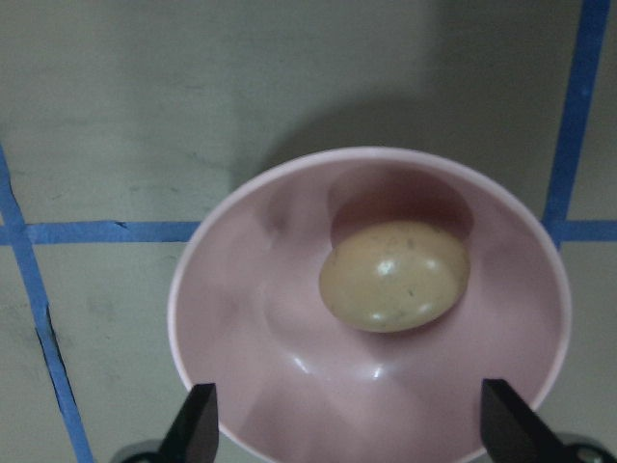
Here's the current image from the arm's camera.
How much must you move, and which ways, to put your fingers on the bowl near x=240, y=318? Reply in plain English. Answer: 4.3 cm left, 1.7 cm up and 3.6 cm forward from the fingertips.
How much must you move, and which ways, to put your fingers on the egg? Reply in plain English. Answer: 1.9 cm right, 4.0 cm up and 1.2 cm forward from the fingertips.
